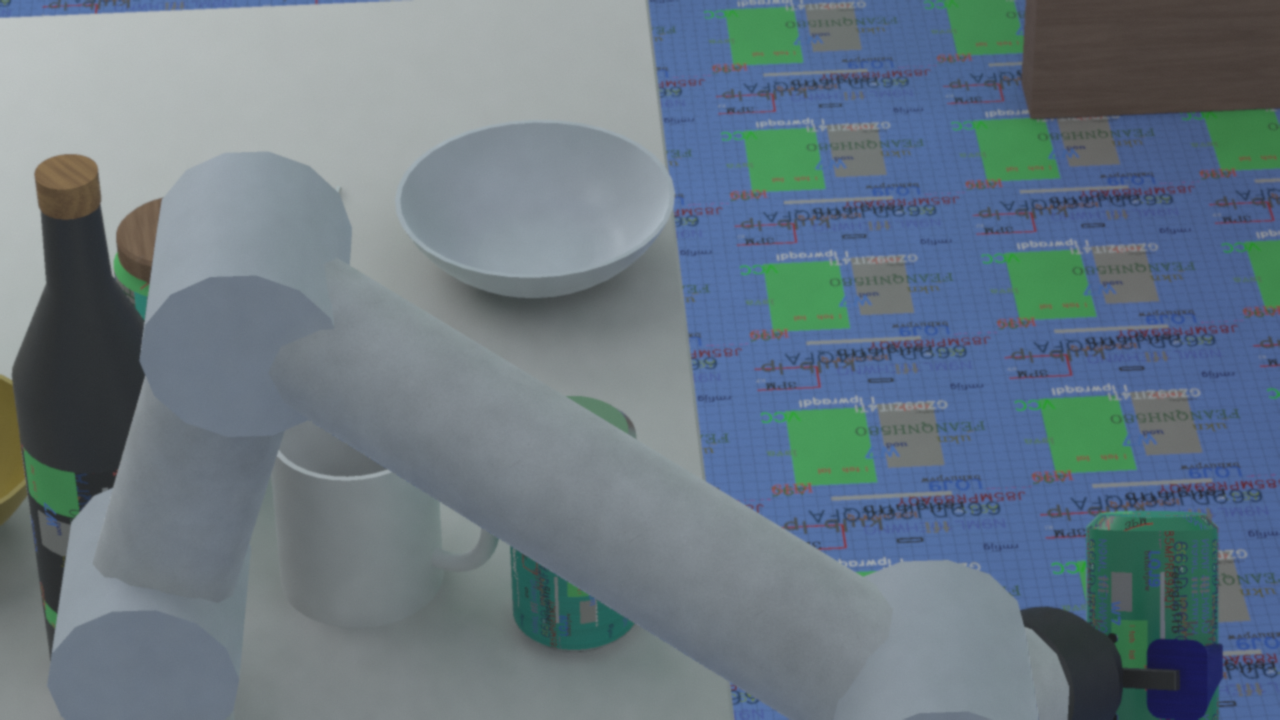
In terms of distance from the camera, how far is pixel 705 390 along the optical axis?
3.626 meters

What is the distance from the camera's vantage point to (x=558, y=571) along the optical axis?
1.652 m

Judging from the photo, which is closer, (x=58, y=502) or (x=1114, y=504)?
(x=58, y=502)

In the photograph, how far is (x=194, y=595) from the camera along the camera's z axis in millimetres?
1776

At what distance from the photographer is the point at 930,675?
157.5 centimetres

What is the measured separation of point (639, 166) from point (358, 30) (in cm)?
28.0

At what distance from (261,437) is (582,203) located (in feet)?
2.094

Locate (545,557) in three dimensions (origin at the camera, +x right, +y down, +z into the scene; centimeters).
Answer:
(-4.0, 8.3, 165.1)

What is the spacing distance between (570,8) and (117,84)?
0.295 meters

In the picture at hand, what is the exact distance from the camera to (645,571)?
1624 millimetres

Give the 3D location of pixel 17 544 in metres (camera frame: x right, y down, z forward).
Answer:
(-0.333, 0.099, 2.106)

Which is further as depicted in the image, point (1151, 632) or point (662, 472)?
point (1151, 632)

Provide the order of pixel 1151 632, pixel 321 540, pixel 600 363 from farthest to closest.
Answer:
pixel 600 363 → pixel 321 540 → pixel 1151 632

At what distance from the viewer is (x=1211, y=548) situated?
1.834m

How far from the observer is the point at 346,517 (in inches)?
78.85

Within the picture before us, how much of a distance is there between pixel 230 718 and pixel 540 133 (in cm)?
59.7

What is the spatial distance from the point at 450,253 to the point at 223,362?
0.629 metres

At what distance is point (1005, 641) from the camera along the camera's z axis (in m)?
1.609

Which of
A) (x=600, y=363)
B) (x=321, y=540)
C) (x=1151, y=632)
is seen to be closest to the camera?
(x=1151, y=632)

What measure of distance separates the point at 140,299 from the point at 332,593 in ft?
0.614

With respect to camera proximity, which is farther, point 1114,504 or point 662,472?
point 1114,504

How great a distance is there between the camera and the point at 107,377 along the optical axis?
1.889m

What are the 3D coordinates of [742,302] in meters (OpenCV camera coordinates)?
(0.097, -0.055, 3.736)
